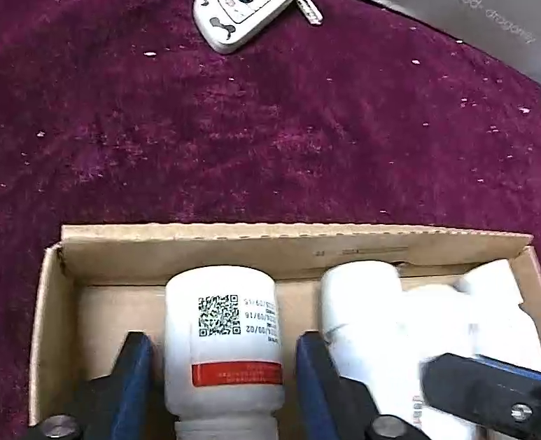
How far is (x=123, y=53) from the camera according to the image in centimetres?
17.7

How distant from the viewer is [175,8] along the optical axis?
0.203 m

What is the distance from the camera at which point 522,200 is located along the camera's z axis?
0.265m

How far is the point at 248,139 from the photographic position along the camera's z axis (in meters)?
0.186

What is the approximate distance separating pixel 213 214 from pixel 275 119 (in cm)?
6.3

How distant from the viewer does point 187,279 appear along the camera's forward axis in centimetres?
11.7

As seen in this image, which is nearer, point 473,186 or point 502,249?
point 502,249

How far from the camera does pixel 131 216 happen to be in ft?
0.483

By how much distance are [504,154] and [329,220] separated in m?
0.183

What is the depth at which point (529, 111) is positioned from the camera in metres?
0.341

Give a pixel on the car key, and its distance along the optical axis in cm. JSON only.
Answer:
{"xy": [245, 3], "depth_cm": 20.8}

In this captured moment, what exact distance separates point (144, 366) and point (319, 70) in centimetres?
18.4

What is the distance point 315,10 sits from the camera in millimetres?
247

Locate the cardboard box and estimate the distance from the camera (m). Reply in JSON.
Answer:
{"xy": [287, 241], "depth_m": 0.126}

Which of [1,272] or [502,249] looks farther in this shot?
[502,249]

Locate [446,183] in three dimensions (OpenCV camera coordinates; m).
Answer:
(0.101, -0.021, 0.232)

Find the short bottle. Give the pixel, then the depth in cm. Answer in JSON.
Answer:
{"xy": [224, 359], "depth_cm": 10.3}

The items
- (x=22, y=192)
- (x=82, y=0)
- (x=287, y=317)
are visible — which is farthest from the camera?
(x=82, y=0)

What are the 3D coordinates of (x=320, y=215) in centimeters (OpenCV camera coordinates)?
(2.1, -0.2, 18.3)

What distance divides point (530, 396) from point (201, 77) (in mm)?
183
